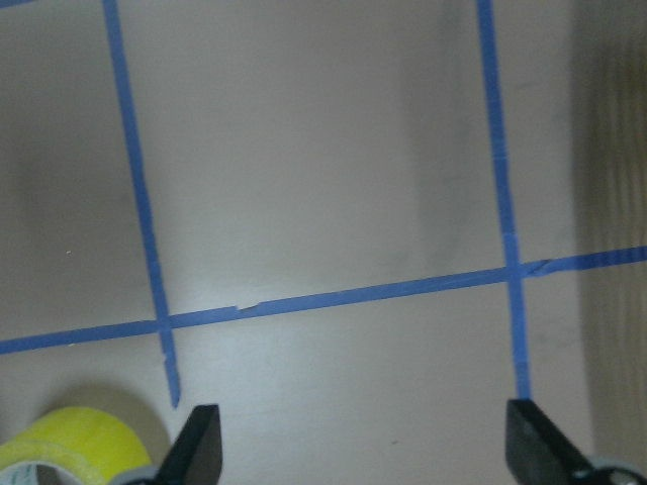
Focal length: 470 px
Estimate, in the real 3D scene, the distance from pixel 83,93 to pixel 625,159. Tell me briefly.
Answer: Around 359 mm, point to point.
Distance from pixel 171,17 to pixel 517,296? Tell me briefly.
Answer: roughly 293 mm
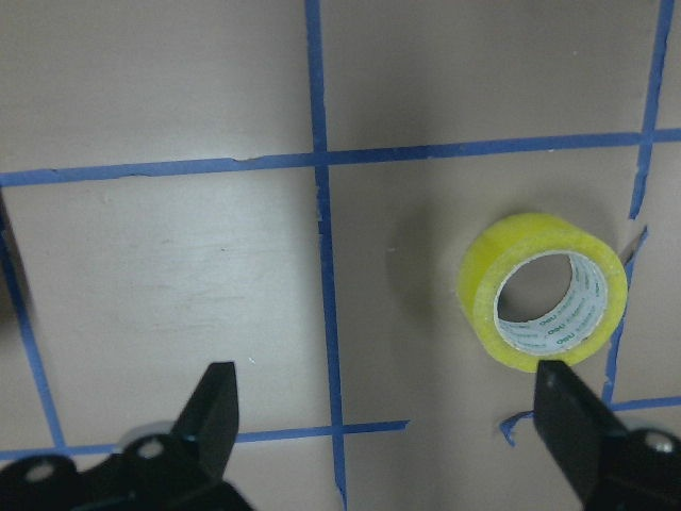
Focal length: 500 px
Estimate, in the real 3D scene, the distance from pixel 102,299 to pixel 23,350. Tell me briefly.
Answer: Around 80 mm, point to point.
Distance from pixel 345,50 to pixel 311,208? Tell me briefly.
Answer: roughly 110 mm
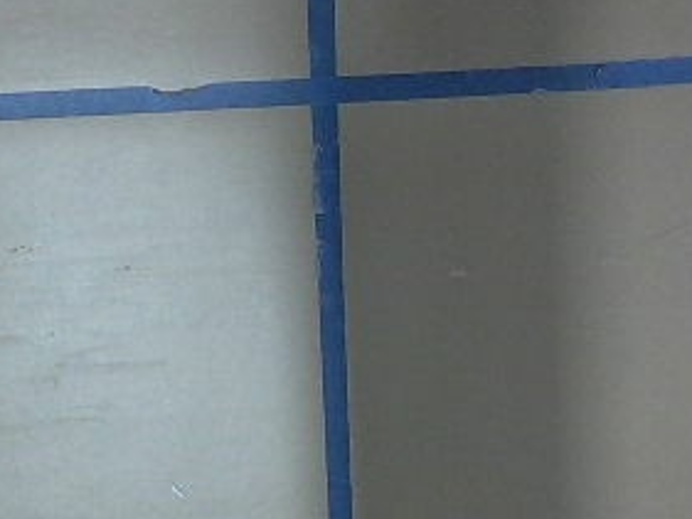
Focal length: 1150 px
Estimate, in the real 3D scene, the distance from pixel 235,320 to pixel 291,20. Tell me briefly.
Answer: Around 116 mm, point to point.
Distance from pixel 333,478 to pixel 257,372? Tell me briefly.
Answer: roughly 56 mm
